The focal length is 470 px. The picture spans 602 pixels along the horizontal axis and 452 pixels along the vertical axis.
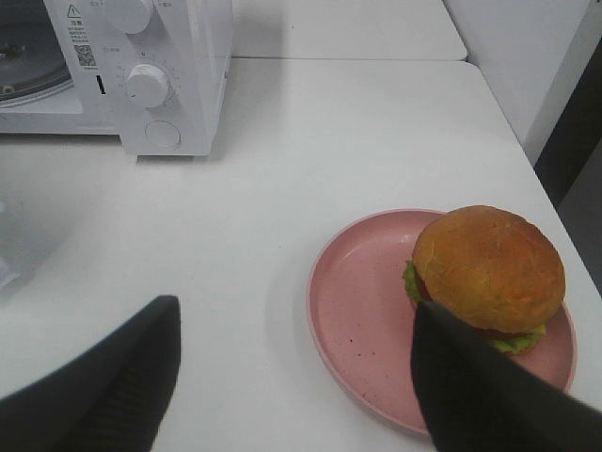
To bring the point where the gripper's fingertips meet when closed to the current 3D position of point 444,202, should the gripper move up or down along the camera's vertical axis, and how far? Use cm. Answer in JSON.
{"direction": "up", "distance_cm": 4.5}

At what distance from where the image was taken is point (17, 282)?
0.411 m

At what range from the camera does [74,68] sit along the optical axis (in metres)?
0.435

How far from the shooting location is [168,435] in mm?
320

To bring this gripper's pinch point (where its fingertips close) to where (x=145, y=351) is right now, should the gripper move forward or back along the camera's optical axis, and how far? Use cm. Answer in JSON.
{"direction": "back", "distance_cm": 2.2}

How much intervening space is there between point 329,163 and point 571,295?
263mm

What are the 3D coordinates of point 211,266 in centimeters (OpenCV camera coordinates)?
(-8.1, 5.1, 42.1)

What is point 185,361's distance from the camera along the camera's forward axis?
0.357 m

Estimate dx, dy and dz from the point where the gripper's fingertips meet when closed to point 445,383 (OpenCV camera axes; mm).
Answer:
(30, 3, -1)

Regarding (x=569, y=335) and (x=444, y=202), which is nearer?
(x=569, y=335)

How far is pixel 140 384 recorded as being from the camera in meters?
0.092

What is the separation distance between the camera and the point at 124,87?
45.0cm

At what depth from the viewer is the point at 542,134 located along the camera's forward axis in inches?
21.46

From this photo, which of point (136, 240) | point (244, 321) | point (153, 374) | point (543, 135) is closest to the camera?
point (153, 374)

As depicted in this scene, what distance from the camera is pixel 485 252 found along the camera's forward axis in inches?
11.98

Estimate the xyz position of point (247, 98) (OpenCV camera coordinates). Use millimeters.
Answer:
(-70, -144, 613)

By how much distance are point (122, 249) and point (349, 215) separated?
0.217 meters

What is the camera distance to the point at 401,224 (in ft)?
1.408

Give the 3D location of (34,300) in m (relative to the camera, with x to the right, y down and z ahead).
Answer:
(-0.223, 0.077, 0.397)

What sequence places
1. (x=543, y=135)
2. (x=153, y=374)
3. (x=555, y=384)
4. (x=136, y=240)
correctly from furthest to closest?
(x=543, y=135) > (x=136, y=240) > (x=153, y=374) > (x=555, y=384)

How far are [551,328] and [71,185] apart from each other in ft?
1.518

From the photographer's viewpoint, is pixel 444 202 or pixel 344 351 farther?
pixel 444 202

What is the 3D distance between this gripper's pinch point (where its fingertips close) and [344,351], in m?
0.250

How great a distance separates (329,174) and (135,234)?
0.679 feet

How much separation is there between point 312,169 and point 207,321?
21.0 cm

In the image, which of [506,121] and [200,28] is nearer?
[200,28]

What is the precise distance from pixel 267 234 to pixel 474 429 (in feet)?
1.169
